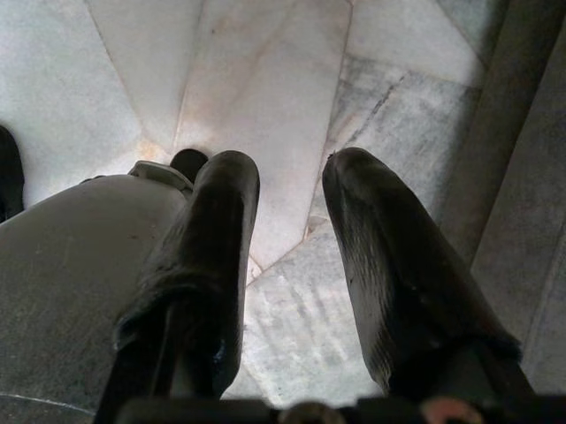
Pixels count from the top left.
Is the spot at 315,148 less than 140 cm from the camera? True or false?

True

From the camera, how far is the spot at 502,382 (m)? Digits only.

0.064

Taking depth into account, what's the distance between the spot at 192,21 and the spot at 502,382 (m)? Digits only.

0.624

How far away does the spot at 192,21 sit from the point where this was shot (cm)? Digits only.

56.5

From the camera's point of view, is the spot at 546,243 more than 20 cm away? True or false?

True

